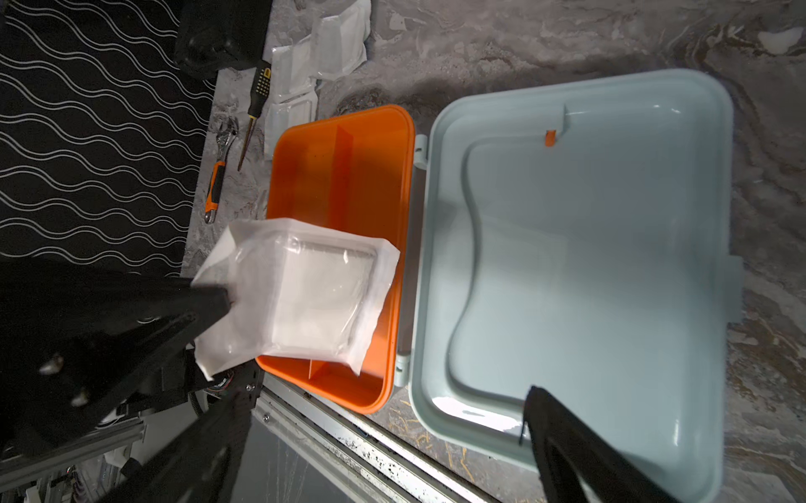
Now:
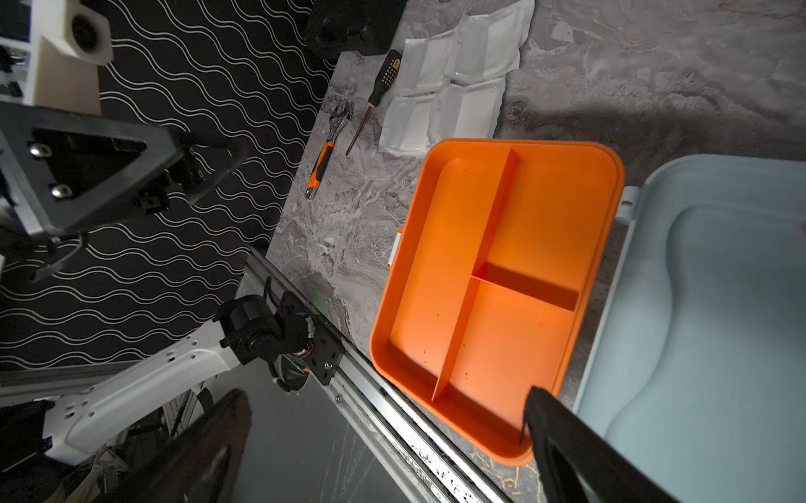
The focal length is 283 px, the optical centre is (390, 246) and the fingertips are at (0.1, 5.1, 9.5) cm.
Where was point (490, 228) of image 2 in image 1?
[335, 202]
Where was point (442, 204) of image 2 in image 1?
[297, 191]
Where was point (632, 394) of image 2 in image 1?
[455, 321]
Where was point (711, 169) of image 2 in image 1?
[477, 108]
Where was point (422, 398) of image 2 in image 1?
[304, 382]
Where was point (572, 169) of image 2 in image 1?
[383, 132]
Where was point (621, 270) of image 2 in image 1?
[427, 211]
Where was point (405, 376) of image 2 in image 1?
[289, 365]
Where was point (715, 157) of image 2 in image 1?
[473, 98]
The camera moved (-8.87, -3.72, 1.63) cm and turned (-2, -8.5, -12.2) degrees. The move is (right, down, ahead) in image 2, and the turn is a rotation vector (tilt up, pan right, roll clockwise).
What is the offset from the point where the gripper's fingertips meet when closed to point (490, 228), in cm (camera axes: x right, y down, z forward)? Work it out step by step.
Match in image 1: (335, 202)
Lens distortion: small
Corrected for the turn = (335, 202) rotated by (2, 8.5, 12.2) degrees = (389, 186)
Parallax in x = 389 − 490 = -101 px
Pixels from centre = 389 − 390 = -1 px
Depth = (focal length × move right − pixels from centre × move ahead) ÷ parallax = (283 × (-8.87) − (-1) × 1.63) ÷ (-101) = (-2510.21 − (-1.63)) ÷ (-101) = -2508.58 ÷ (-101) = 24.8 cm
Right of the camera ≈ 8.9 cm
Down from the camera ≈ -1.4 cm
From the fingertips = (right, down, depth) − fingertips = (8.9, -1.4, 24.8) − (0.1, 5.1, 9.5) = (8.8, -6.5, 15.3) cm
Between the fingers? no
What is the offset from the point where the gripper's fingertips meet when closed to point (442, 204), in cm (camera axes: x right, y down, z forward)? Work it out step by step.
Match in image 1: (297, 191)
Lens distortion: small
Corrected for the turn = (297, 191) rotated by (2, 8.5, 12.2) degrees = (355, 169)
Parallax in x = 355 − 442 = -87 px
Pixels from centre = 355 − 390 = -35 px
Depth = (focal length × move right − pixels from centre × move ahead) ÷ parallax = (283 × (-8.87) − (-35) × 1.63) ÷ (-87) = (-2510.21 − (-57.05)) ÷ (-87) = -2453.16 ÷ (-87) = 28.2 cm
Right of the camera ≈ 5.2 cm
Down from the camera ≈ -3.9 cm
From the fingertips = (right, down, depth) − fingertips = (5.2, -3.9, 28.2) − (0.1, 5.1, 9.5) = (5.1, -9.0, 18.7) cm
Between the fingers? no
